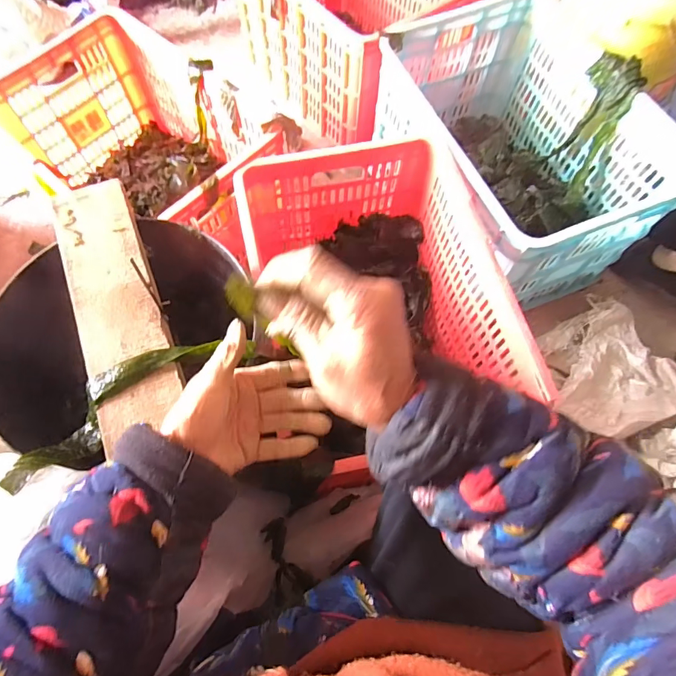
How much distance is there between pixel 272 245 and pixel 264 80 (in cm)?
61.5

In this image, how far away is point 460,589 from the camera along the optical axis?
1.144 feet

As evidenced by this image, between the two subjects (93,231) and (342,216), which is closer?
(93,231)

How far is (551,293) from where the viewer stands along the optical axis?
954 millimetres

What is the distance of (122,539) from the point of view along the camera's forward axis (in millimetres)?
230

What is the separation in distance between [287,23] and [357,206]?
1.717 ft

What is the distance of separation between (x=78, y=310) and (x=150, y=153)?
656 mm

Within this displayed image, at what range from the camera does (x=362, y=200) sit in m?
0.826

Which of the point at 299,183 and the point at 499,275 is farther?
the point at 299,183

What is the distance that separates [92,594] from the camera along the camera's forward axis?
0.696 ft

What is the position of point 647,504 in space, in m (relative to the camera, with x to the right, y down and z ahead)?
(0.176, 0.096, 0.247)

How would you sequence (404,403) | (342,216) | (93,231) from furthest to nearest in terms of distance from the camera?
(342,216)
(93,231)
(404,403)

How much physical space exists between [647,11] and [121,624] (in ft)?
3.901

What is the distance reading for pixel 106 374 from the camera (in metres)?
0.395

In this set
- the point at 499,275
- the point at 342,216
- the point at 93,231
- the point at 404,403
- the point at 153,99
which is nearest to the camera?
the point at 404,403

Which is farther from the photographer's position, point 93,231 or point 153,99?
point 153,99

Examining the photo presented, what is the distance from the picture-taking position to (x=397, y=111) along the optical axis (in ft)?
2.899

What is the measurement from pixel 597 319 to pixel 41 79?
3.946 ft

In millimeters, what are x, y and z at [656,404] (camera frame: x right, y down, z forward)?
(511, 111, 713)

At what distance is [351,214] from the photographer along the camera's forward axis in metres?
0.850

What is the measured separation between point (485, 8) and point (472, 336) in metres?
0.667

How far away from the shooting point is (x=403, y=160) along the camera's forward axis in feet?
2.522

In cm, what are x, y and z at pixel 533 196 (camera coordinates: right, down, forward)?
(41.3, -29.9, 96.3)
